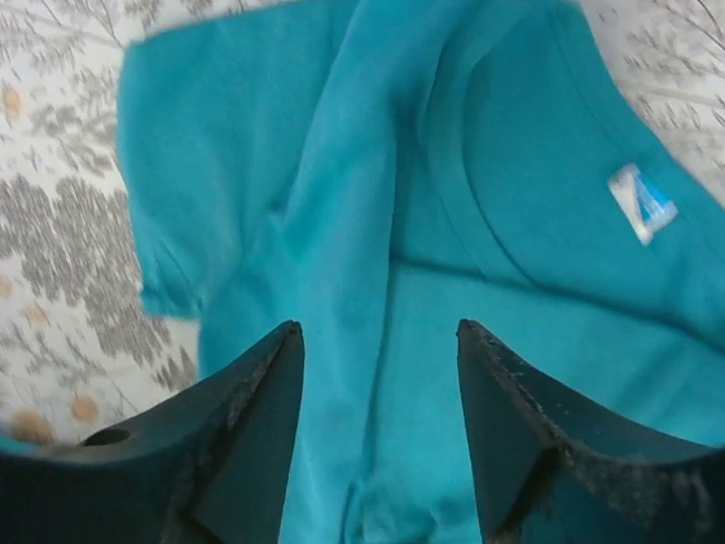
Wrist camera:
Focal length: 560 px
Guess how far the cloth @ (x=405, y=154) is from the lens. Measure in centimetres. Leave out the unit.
25.3
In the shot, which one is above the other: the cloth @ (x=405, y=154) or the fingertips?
the cloth @ (x=405, y=154)
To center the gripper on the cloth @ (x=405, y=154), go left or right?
right
